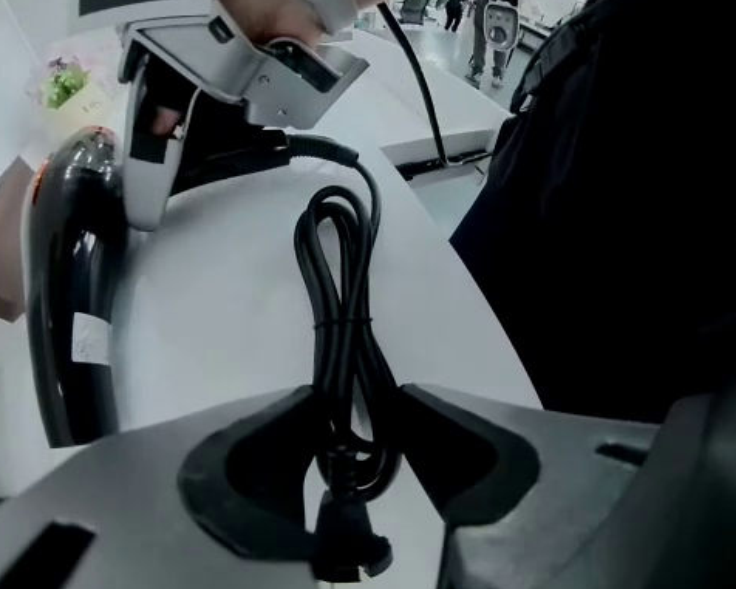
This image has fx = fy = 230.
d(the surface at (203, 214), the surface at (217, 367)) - 11.9 cm
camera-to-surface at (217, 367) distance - 11.9 cm
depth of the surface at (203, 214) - 15.3 cm
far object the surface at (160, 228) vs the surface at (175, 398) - the surface at (160, 228)
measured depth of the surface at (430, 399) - 8.0 cm
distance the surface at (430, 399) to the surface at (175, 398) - 14.3 cm
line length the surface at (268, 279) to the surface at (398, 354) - 9.1 cm
